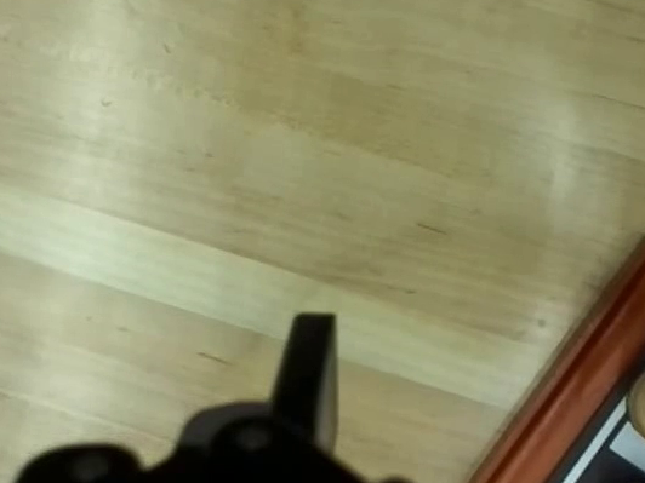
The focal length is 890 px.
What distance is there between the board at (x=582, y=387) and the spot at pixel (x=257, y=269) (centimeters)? roughly 13.0 centimeters
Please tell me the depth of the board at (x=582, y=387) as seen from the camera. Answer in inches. roughly 12.3 inches
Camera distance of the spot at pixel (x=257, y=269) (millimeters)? roughly 345 millimeters
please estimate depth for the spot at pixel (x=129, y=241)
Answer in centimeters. roughly 35.2 centimeters
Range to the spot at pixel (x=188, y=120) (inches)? roughly 13.7 inches
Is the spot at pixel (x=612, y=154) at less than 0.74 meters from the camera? yes
